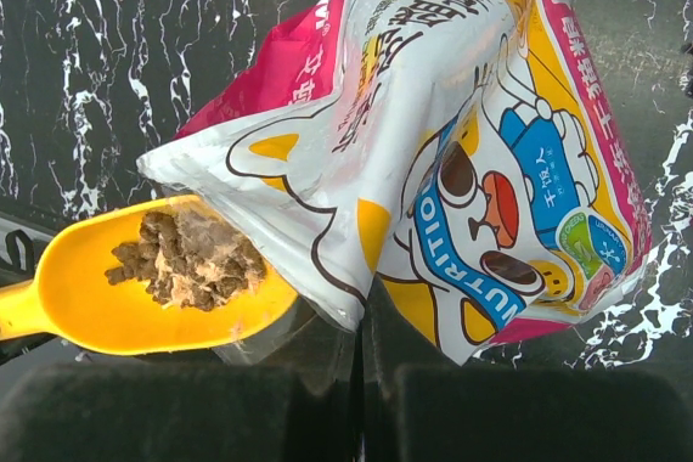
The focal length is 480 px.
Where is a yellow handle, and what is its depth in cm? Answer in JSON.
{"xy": [15, 308], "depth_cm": 20.7}
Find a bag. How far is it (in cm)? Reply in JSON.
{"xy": [417, 136], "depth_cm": 12.7}
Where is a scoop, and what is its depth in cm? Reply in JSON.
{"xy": [68, 302], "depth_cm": 20.1}
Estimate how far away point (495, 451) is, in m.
0.03
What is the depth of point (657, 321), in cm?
39.3
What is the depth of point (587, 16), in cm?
35.6
